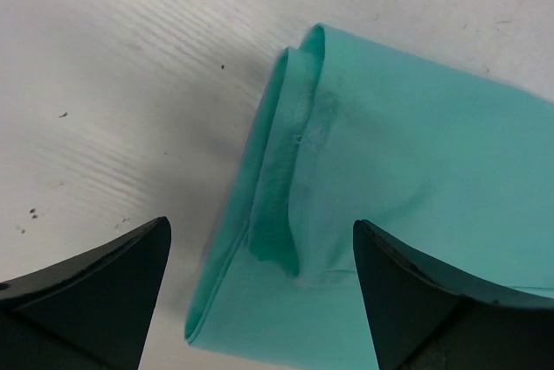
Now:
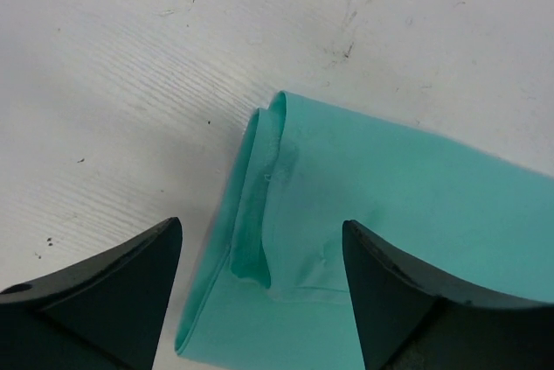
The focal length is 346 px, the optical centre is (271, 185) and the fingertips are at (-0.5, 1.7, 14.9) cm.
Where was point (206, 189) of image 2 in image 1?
[220, 151]
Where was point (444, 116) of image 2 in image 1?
[522, 62]
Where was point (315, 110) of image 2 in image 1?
[360, 52]
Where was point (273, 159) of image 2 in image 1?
[304, 116]
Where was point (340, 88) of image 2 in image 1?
[392, 23]
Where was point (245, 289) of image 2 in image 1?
[267, 272]
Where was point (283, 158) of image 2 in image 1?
[318, 115]
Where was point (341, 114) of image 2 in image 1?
[393, 56]
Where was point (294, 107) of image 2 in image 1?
[334, 46]
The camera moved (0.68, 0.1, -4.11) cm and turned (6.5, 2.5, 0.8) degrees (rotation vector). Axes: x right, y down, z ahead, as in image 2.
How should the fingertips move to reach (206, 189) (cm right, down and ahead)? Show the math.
In image 1: (220, 151)
Lens distortion: small
Without the rotation = (220, 151) rotated by (-6.5, -2.5, -0.8) degrees = (205, 191)
Disparity in y = 191 - 189 = 2 px, too small to triangulate
Estimated depth ≈ 21.0 cm
Right of the camera = (x - centre x) · depth / focal length = (206 - 271) · 21.0 / 346 = -3.9 cm
Down from the camera = (y - centre y) · depth / focal length = (189 - 185) · 21.0 / 346 = 0.2 cm
Offset = (right, down, depth) - fingertips = (-3.9, 0.2, 21.0) - (-0.5, 1.7, 14.9) = (-3.4, -1.5, 6.1) cm
Between the fingers? no
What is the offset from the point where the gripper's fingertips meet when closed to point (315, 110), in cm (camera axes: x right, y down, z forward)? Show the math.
In image 1: (360, 52)
Lens distortion: small
Without the rotation = (360, 52) rotated by (-6.5, -2.5, -0.8) degrees = (340, 95)
Disparity in x = 340 - 315 = 25 px
Pixels from centre = 340 - 271 = 69 px
Depth = (focal length · move right - pixels from centre · move ahead) / disparity = (346 · 0.68 - 69 · (-4.11)) / 25 = (235.28 - (-283.59)) / 25 = 518.87 / 25 = 20.8 cm
Right of the camera = (x - centre x) · depth / focal length = (315 - 271) · 20.8 / 346 = 2.6 cm
Down from the camera = (y - centre y) · depth / focal length = (110 - 185) · 20.8 / 346 = -4.5 cm
Offset = (right, down, depth) - fingertips = (2.6, -4.5, 20.8) - (-0.5, 1.7, 14.9) = (3.1, -6.2, 5.9) cm
Between the fingers? no
